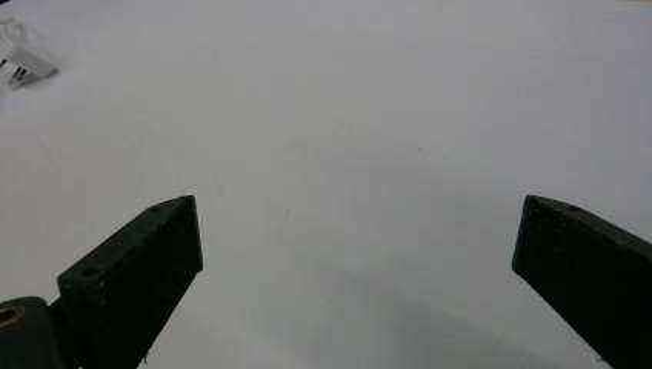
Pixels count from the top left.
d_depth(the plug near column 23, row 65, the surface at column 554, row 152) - 4.3 inches
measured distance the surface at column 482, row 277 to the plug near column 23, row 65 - 15.2 inches
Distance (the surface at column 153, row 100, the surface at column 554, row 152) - 10.7 inches
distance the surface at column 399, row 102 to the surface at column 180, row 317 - 7.0 inches
